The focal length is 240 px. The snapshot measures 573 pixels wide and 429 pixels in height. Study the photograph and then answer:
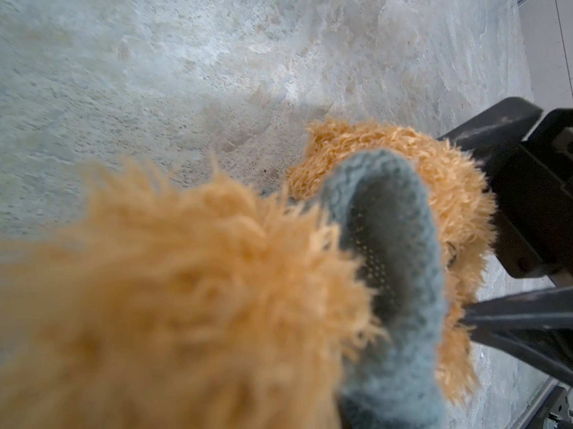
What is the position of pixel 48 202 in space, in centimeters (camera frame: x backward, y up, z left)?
(-10.8, 0.5, 10.6)

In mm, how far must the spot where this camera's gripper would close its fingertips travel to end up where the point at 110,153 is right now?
126

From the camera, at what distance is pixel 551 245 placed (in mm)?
125

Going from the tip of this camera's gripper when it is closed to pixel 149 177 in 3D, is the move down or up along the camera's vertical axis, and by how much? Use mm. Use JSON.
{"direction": "up", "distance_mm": 75}

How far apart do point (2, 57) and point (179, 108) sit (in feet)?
0.23

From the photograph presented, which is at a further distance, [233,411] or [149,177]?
[149,177]

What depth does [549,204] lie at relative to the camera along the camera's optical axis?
0.13 metres

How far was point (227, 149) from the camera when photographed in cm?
15.4

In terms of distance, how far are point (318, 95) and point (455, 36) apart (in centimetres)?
30.1

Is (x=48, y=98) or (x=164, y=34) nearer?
(x=48, y=98)

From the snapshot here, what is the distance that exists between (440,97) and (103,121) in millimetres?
353

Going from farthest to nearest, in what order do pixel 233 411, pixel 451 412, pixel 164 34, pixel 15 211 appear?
pixel 451 412 → pixel 164 34 → pixel 15 211 → pixel 233 411

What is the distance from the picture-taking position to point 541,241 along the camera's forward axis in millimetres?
129

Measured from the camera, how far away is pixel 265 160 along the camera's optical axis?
167 mm

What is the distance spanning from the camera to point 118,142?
12.5 centimetres

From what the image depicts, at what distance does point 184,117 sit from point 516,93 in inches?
24.15

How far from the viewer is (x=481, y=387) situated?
0.27m

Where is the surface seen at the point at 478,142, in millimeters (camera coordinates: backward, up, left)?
(-127, 35, -101)

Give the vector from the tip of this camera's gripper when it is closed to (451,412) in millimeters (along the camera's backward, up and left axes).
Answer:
(-143, -135, -171)

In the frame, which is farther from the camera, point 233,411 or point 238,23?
point 238,23

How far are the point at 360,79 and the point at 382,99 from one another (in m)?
0.03

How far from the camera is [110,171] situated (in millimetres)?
121

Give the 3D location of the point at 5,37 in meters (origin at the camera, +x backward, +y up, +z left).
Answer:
(-0.111, 0.073, 0.123)

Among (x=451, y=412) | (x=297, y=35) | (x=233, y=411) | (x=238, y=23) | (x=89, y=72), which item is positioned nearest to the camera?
(x=233, y=411)

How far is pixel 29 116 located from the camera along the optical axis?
0.11 metres

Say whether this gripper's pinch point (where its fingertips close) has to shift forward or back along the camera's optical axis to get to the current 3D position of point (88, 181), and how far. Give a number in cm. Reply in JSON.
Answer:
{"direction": "forward", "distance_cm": 2.5}

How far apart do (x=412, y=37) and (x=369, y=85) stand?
0.12 meters
